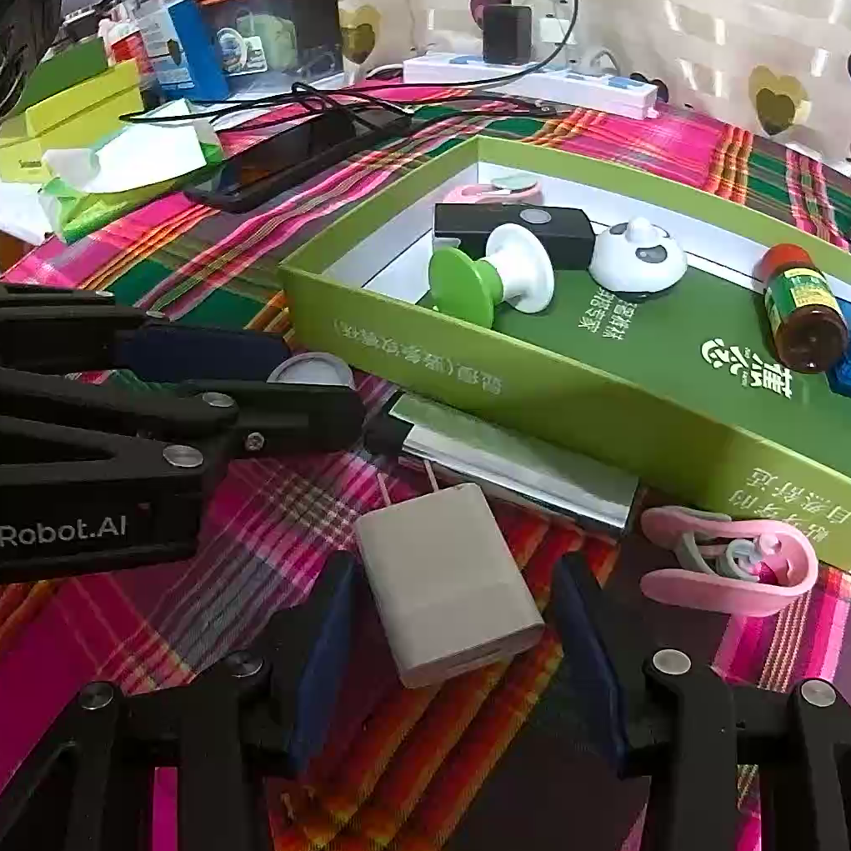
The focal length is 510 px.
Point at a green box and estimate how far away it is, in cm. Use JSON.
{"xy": [539, 411], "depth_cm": 13.8}
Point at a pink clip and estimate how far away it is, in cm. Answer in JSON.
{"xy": [731, 561], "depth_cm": 11.2}
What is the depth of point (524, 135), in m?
0.321
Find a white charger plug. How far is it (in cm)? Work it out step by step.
Pixel: (452, 582)
Edge pixels: (376, 607), (514, 561)
Apparent size = sqrt((514 - 376)**2 + (607 - 561)**2) = 145 px
Real size ~ 3.1 cm
Depth = focal length * real size / apparent size = 510 * 3.1 / 145 = 10.9 cm
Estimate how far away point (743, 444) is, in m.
0.109
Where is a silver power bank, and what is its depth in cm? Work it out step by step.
Pixel: (514, 465)
Edge pixels: (410, 430), (632, 510)
Apparent size = sqrt((632 - 410)**2 + (510 - 430)**2) = 236 px
Real size ~ 6.4 cm
Depth = focal length * real size / apparent size = 510 * 6.4 / 236 = 13.8 cm
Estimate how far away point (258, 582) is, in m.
0.125
